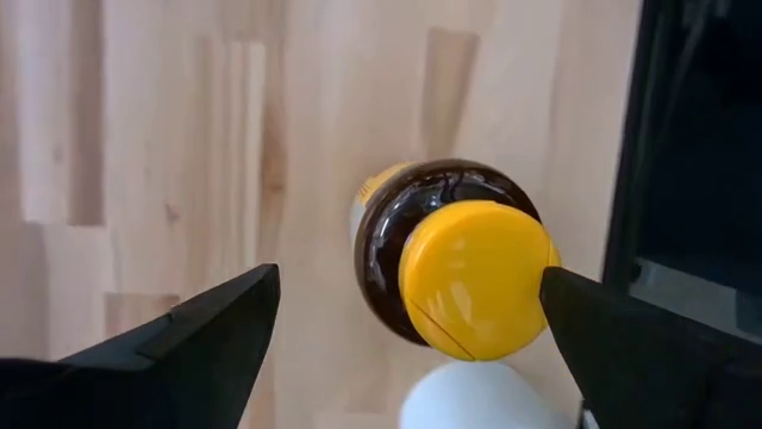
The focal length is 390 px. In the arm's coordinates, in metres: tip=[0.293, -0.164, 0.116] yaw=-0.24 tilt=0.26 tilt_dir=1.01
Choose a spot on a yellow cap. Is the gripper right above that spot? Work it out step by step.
Yellow cap: at (480, 250)
Spot straight below the gripper: (419, 285)
Gap right in the image ≈ 0.016 m
Gap up in the image ≈ 0.011 m
Image right, in the arm's axes = (cos(yaw), sin(yaw)) = (cos(-0.24), sin(-0.24)) = (0.971, -0.238)
Image up, in the arm's axes = (-sin(yaw), cos(yaw)) = (0.238, 0.971)
Move = gap right × image right + gap up × image up = 0.016 × (0.971, -0.238) + 0.011 × (0.238, 0.971) = (0.018, 0.007) m
Goal = tip + move = (0.293, -0.164) + (0.018, 0.007) = (0.311, -0.157) m
Distance to move = √(0.018² + 0.007²) = 0.019 m
Lined up (within 0.02 m)? 0.019 < 0.02, so yes
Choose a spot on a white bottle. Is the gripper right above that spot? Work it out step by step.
White bottle: at (472, 395)
Spot straight below the gripper: (419, 285)
Gap right in the image ≈ 0.059 m
Gap up in the image ≈ -0.113 m
Image right, in the arm's axes = (cos(yaw), sin(yaw)) = (cos(-0.24), sin(-0.24)) = (0.971, -0.238)
Image up, in the arm's axes = (-sin(yaw), cos(yaw)) = (0.238, 0.971)
Move = gap right × image right + gap up × image up = 0.059 × (0.971, -0.238) + (-0.113) × (0.238, 0.971) = (0.030, -0.124) m
Goal = tip + move = (0.293, -0.164) + (0.030, -0.124) = (0.323, -0.288) m
Distance to move = √(0.030² + (-0.124)²) = 0.128 m
Lined up (within 0.02 m)? 0.128 ≥ 0.02, so no
